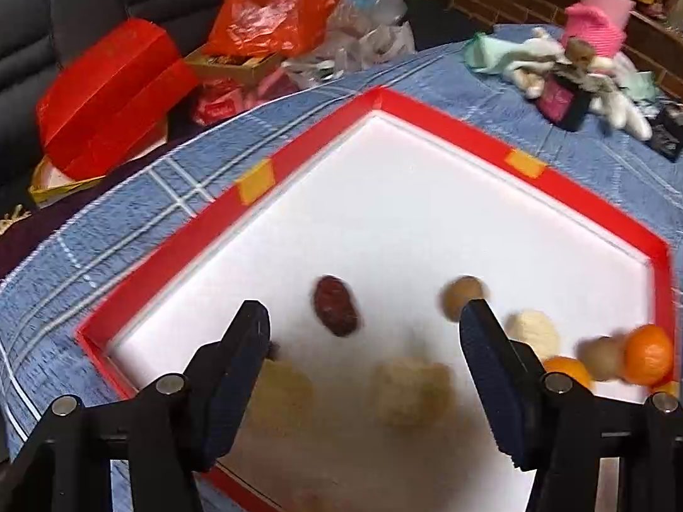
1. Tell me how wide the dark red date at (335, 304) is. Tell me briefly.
The dark red date at (335, 304) has a width of 19 millimetres.
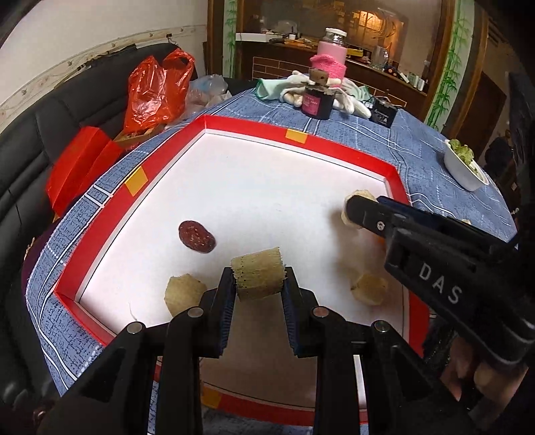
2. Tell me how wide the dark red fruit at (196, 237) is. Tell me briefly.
The dark red fruit at (196, 237) has a width of 19 millimetres.
